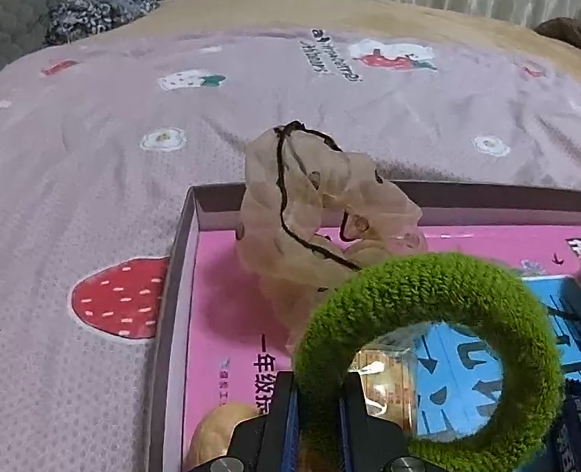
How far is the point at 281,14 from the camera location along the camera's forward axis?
895mm

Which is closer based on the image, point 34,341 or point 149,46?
point 34,341

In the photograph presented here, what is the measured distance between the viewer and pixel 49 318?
0.19 metres

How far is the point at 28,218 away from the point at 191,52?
36.2 centimetres

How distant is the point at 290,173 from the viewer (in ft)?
0.59

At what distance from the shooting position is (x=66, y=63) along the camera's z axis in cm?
52.6

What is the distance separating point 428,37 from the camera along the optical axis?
0.77 meters

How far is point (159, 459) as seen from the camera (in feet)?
0.41

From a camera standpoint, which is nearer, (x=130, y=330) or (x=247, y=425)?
(x=247, y=425)

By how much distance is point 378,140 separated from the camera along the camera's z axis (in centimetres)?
32.3

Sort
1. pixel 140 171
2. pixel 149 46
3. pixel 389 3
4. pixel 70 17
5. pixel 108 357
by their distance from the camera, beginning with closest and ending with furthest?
pixel 108 357, pixel 140 171, pixel 149 46, pixel 70 17, pixel 389 3

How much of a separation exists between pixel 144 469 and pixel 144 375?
0.146 ft

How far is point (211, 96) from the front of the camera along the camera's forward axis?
38.9 centimetres

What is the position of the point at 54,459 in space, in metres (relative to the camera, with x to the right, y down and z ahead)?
(-0.096, 0.086, 0.134)

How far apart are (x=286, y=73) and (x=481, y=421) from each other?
0.40 metres

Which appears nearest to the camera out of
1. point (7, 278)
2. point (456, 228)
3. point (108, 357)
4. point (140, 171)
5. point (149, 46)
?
point (108, 357)

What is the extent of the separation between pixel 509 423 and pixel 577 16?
126.86 inches

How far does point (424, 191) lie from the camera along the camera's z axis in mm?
246

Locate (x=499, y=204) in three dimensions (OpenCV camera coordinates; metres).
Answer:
(0.134, -0.022, 0.252)

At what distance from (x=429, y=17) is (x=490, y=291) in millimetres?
1167

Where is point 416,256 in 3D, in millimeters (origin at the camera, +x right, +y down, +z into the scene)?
(29, 5, 97)

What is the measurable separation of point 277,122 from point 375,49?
32.3 cm

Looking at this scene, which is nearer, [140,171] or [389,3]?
[140,171]
